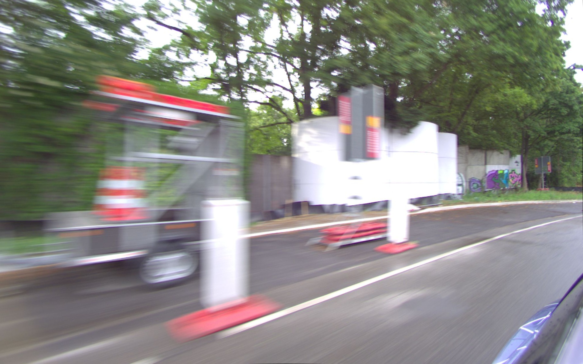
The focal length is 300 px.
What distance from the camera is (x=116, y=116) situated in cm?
510

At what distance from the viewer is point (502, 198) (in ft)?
62.1

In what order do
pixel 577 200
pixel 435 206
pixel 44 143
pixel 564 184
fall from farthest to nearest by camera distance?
1. pixel 564 184
2. pixel 577 200
3. pixel 435 206
4. pixel 44 143

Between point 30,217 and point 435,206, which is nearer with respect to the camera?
point 30,217

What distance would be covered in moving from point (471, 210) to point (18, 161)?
16.4m

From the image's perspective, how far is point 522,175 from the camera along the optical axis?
35325 millimetres

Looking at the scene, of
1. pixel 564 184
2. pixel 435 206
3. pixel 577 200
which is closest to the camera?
pixel 435 206

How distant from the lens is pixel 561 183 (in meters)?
35.6

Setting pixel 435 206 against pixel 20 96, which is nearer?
pixel 20 96

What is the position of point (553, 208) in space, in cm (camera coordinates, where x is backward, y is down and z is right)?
(-1473, 143, 1299)

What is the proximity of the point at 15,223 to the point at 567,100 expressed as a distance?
35.4m

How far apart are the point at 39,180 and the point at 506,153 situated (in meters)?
34.0

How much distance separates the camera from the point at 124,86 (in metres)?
3.76

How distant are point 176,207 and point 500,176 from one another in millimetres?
31369

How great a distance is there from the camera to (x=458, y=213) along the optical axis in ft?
40.5

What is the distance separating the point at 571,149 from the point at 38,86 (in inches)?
1826

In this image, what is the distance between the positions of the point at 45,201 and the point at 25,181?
769 mm

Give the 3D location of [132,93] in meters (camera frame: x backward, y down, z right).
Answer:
(-3.85, -1.05, -1.98)

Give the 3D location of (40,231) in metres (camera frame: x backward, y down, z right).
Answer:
(-8.14, 1.38, -6.66)

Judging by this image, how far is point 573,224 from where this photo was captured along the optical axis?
9886 mm

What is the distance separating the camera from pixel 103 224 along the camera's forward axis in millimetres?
3809

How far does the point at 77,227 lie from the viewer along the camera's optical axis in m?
3.62

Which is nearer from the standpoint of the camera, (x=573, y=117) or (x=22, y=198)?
(x=22, y=198)
